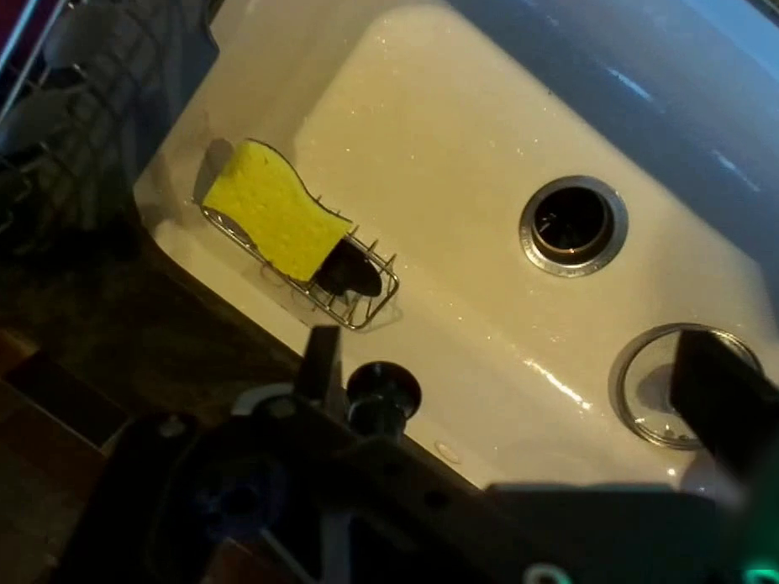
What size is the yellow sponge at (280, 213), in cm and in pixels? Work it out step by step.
True size: about 11.4 cm
Edges: (225, 165), (328, 254)
Size in pixels = sqrt((328 - 225)^2 + (254 - 165)^2) = 136 px
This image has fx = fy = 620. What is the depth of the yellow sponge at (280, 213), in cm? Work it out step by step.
Depth = focal length * true size / size in pixels = 620 * 11.4 / 136 = 52.0 cm
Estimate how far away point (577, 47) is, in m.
0.595
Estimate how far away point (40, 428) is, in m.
0.481
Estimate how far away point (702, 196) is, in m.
0.633
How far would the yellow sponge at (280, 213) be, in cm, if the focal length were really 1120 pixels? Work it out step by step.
Depth = focal length * true size / size in pixels = 1120 * 11.4 / 136 = 93.9 cm
